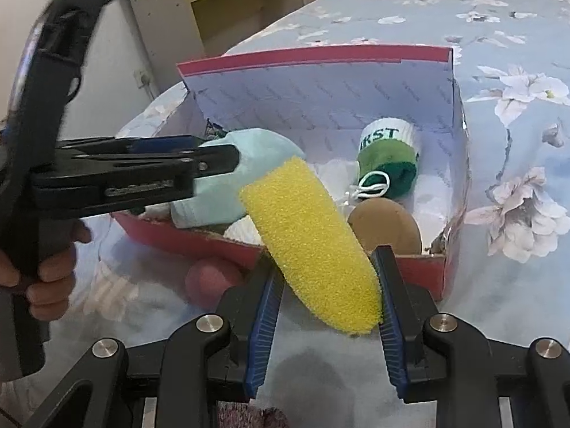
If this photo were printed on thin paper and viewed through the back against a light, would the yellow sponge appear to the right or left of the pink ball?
left
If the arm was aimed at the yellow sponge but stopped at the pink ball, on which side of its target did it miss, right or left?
left
